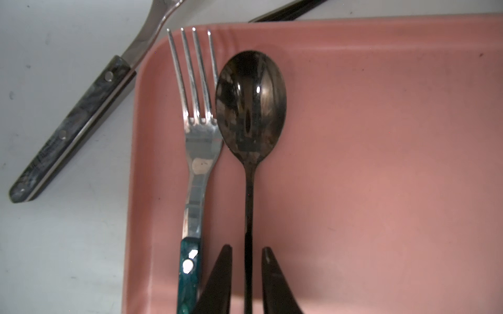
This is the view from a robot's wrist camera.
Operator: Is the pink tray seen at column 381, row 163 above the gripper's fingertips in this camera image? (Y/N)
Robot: Y
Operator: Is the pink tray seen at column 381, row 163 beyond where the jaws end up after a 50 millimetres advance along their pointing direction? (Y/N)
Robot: N
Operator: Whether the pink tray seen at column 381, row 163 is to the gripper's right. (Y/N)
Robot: Y
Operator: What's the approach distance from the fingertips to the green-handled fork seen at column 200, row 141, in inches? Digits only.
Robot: 1.3
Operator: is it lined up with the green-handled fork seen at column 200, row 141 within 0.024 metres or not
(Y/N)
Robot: N
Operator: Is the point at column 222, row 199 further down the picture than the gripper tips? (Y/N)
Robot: N
